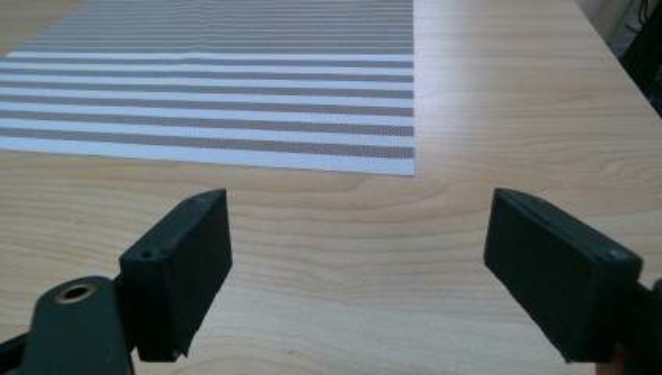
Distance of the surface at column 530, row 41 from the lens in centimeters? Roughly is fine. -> The surface at column 530, row 41 has a depth from the camera of 31 cm.
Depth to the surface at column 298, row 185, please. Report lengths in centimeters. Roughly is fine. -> The distance between the lens and the surface at column 298, row 185 is 22 cm.
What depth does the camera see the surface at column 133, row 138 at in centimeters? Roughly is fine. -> The estimated depth of the surface at column 133, row 138 from the camera is 27 cm.
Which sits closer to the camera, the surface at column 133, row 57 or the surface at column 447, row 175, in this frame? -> Of the surface at column 133, row 57 and the surface at column 447, row 175, the one in front from the camera's view is the surface at column 447, row 175.
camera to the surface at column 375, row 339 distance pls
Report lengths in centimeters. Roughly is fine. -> The distance from the camera to the surface at column 375, row 339 comes out to 16 cm.
